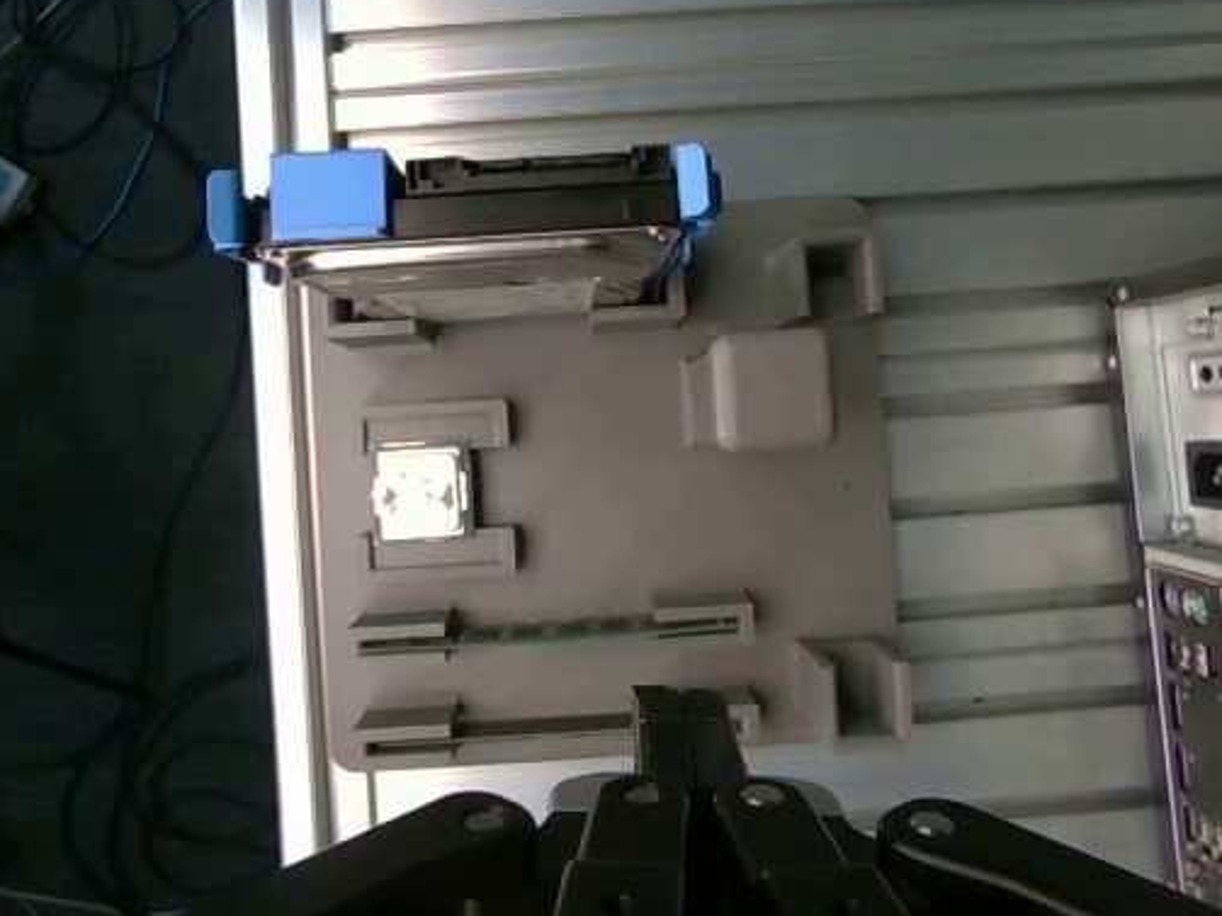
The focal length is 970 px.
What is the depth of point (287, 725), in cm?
36.4
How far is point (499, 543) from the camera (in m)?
0.353
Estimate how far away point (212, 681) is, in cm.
115.3
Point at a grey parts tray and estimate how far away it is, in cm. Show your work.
Position in the image: (576, 511)
Opposite edges: (316, 510), (885, 467)
Size in the image = √((885 − 316)² + (510 − 467)²) = 571 px
Real size ≈ 21.7 cm
Distance from the camera = focal length × real size / size in the image = 970 × 21.7 / 571 = 36.9 cm
